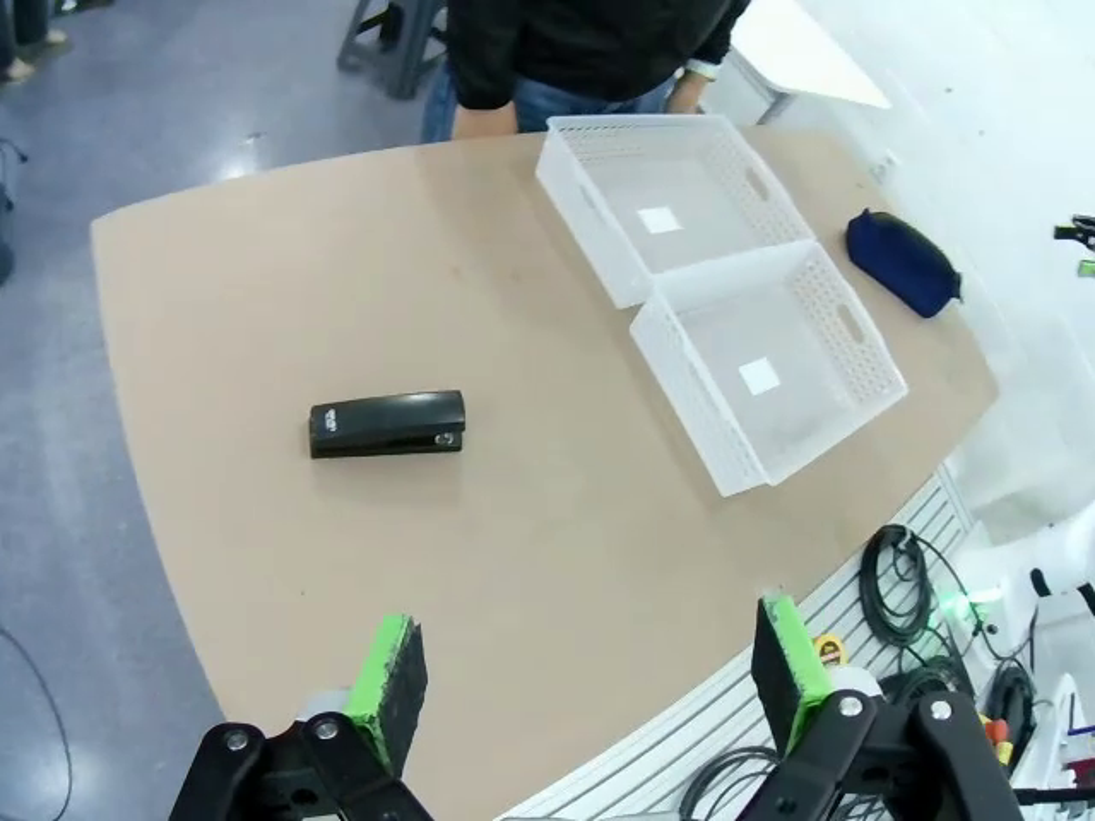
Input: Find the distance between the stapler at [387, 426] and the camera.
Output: Roughly 43.1 centimetres.
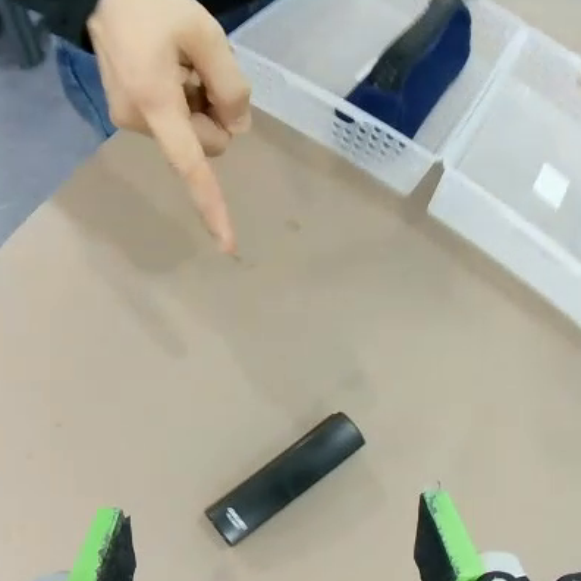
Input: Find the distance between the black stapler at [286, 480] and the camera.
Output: Roughly 33.3 centimetres.
